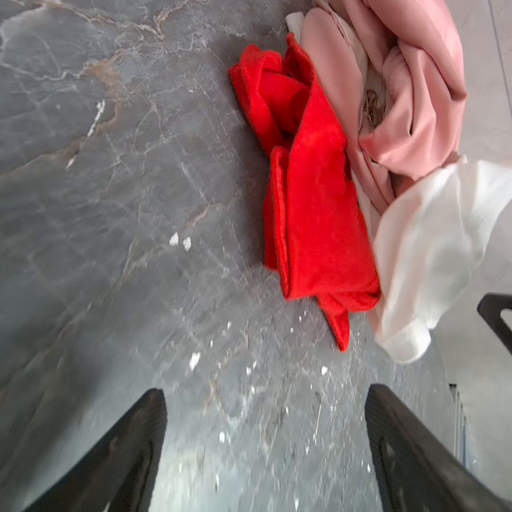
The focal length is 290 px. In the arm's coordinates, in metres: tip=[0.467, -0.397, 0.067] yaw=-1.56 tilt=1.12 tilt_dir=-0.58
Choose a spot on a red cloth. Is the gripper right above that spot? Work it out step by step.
Red cloth: pixel (318, 246)
Going straight down, the gripper lands at: (179, 400)
Offset right in the image ≈ 0.061 m
Offset up in the image ≈ 0.074 m
Image right, in the arm's axes = (cos(yaw), sin(yaw)) = (cos(-1.56), sin(-1.56)) = (0.011, -1.000)
Image up, in the arm's axes = (-sin(yaw), cos(yaw)) = (1.000, 0.011)
Move = offset right * image right + offset up * image up = 0.061 * (0.011, -1.000) + 0.074 * (1.000, 0.011) = (0.075, -0.060) m
Target = tip + move = (0.467, -0.397) + (0.075, -0.060) = (0.542, -0.457) m
Distance to move = sqrt(0.075^2 + (-0.060)^2) = 0.096 m
Lined up (within 0.02 m)? 0.096 >= 0.02, so no
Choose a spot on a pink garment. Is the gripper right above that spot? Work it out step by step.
Pink garment: pixel (411, 45)
Going straight down, the gripper lands at: (179, 400)
Offset right in the image ≈ 0.088 m
Offset up in the image ≈ 0.204 m
Image right, in the arm's axes = (cos(yaw), sin(yaw)) = (cos(-1.56), sin(-1.56)) = (0.011, -1.000)
Image up, in the arm's axes = (-sin(yaw), cos(yaw)) = (1.000, 0.011)
Move = offset right * image right + offset up * image up = 0.088 * (0.011, -1.000) + 0.204 * (1.000, 0.011) = (0.205, -0.086) m
Target = tip + move = (0.467, -0.397) + (0.205, -0.086) = (0.672, -0.483) m
Distance to move = sqrt(0.205^2 + (-0.086)^2) = 0.222 m
Lined up (within 0.02 m)? 0.222 >= 0.02, so no
